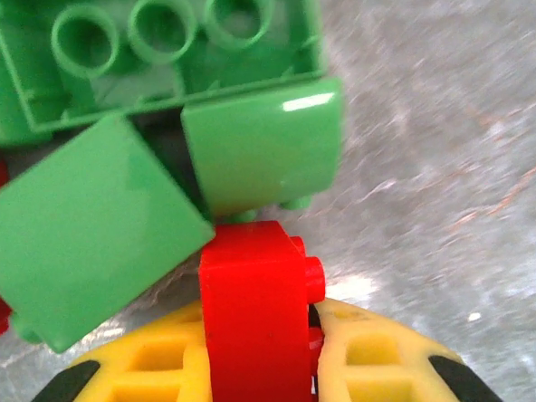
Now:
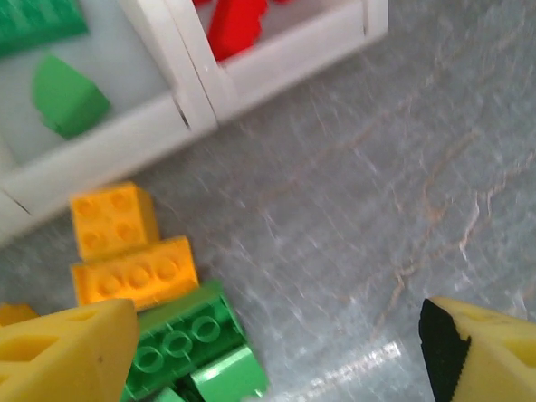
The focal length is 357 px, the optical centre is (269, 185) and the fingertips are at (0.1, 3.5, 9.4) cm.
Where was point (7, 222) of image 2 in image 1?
out of view
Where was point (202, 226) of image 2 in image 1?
out of view
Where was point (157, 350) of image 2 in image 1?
[107, 24]
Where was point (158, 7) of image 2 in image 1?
out of view
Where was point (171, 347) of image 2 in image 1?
[139, 25]
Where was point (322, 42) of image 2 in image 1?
out of view
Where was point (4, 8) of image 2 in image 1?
out of view
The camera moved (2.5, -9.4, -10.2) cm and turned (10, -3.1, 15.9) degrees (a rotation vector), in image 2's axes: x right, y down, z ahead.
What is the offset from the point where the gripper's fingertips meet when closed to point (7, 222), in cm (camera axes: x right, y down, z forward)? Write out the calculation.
Same point in image 1: out of view, so can't triangulate
Depth: about 17.2 cm
Right of the camera: about -12.8 cm
Down from the camera: about 1.8 cm
Offset = (right, down, depth) - fingertips = (-12.8, 1.8, 17.2) - (0.1, 3.5, 9.4) = (-12.9, -1.7, 7.8) cm
Between the fingers? no
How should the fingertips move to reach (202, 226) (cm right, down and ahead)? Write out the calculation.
Same point in image 1: out of view, so can't triangulate
Depth: about 21.7 cm
Right of the camera = (x - centre x) * depth / focal length = (202 - 269) * 21.7 / 357 = -4.1 cm
Down from the camera = (y - centre y) * depth / focal length = (226 - 185) * 21.7 / 357 = 2.5 cm
Offset = (right, down, depth) - fingertips = (-4.1, 2.5, 21.7) - (0.1, 3.5, 9.4) = (-4.2, -1.0, 12.3) cm
Between the fingers? no
